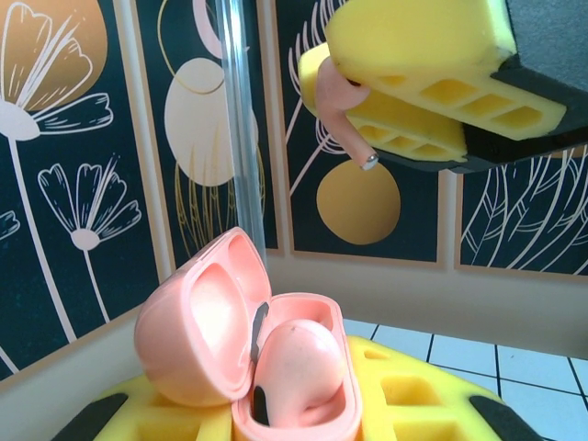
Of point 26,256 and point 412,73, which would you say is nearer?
point 412,73

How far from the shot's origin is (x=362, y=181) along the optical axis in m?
0.73

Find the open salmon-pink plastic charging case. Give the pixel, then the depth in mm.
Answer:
(188, 335), 57 mm

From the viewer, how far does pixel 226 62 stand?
76.3 centimetres

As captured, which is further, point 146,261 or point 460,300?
point 460,300

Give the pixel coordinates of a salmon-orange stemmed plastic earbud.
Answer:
[343, 110]

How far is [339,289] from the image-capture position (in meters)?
0.81

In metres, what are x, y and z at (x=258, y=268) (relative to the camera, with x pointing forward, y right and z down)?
(0.102, -0.009, 0.013)

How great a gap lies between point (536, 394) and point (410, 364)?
564mm

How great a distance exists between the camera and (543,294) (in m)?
0.63

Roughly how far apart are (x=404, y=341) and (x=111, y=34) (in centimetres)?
68.5

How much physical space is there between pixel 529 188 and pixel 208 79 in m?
0.62

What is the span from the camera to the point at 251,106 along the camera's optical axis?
0.79 meters

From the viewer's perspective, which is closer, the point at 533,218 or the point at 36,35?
the point at 36,35

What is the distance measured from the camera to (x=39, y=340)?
0.46 metres

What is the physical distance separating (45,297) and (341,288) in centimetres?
54.8

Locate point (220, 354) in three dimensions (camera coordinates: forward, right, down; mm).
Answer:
(64, -13, 23)

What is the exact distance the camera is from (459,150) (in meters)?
0.12

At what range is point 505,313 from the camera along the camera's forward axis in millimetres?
662
